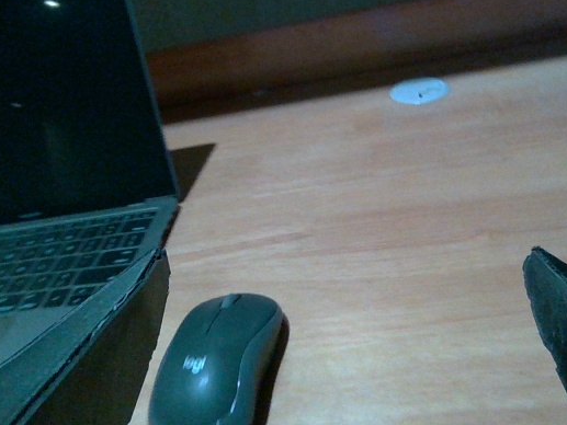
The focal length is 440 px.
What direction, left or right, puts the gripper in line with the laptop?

Left, no doubt.

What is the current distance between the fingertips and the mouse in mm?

That's about 138 mm.

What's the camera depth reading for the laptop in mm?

345 mm, roughly.

